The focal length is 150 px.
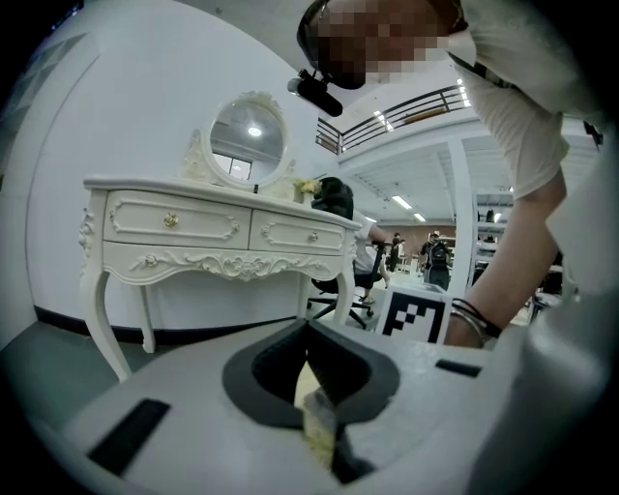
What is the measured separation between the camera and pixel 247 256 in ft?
1.327

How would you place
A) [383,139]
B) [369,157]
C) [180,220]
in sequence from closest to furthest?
[180,220] < [383,139] < [369,157]

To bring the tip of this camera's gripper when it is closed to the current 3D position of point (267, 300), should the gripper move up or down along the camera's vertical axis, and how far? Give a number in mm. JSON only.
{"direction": "down", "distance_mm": 300}

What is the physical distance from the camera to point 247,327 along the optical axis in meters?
0.825

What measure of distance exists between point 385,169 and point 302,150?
11.196ft

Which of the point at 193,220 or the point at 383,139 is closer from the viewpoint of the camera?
the point at 193,220

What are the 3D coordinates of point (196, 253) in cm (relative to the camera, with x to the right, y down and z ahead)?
(-28.7, 1.8, 32.0)

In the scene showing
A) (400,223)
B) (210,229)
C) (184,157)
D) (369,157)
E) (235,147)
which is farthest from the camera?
(400,223)

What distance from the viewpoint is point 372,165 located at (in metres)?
2.935

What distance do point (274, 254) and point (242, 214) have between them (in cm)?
15.7

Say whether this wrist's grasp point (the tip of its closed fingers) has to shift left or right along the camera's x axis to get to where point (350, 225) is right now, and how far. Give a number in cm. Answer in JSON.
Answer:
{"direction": "right", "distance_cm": 17.8}

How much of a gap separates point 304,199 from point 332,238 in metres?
0.510

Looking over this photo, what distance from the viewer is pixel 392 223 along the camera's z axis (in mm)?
5690

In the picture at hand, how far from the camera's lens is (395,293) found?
0.126m

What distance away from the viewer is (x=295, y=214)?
0.469 meters

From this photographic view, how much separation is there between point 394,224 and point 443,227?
7.343 ft

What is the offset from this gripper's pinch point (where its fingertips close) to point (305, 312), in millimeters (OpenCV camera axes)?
(-35, 442, 922)

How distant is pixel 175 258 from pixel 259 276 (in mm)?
236

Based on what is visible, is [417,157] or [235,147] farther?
[417,157]

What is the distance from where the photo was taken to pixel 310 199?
38.33 inches

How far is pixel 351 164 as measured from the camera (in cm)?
327.6

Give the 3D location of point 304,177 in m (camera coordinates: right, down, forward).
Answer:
(-0.033, -0.496, 0.977)

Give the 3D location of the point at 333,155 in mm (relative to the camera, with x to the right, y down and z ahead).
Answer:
(657, -2468, 3505)

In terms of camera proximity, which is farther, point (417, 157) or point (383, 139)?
point (383, 139)

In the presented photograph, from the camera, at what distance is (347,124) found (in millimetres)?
3406

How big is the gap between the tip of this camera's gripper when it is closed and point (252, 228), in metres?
0.364

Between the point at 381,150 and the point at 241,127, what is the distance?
116.82 inches
